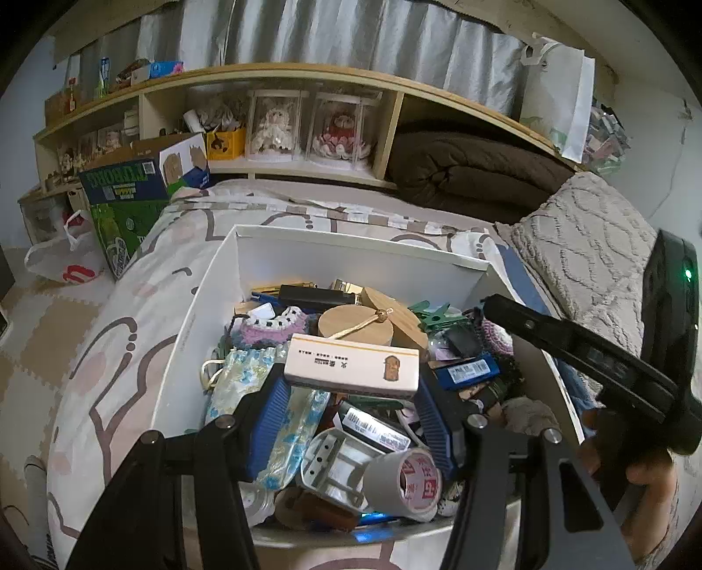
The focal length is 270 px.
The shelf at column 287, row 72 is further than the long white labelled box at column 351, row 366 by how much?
32.9cm
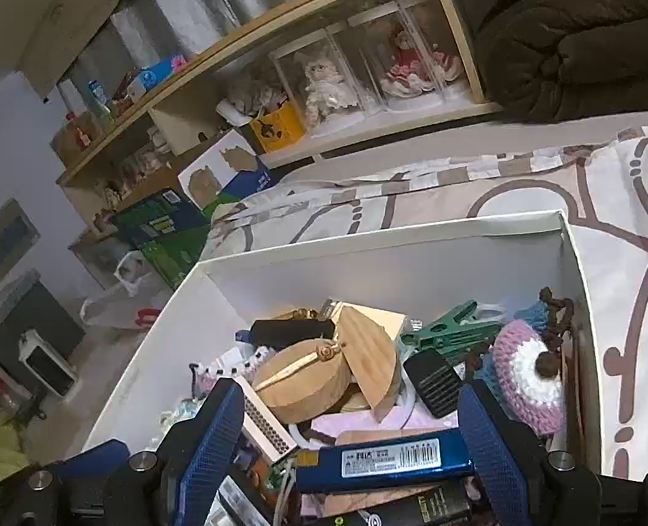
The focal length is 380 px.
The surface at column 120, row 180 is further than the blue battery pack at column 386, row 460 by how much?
107.2cm
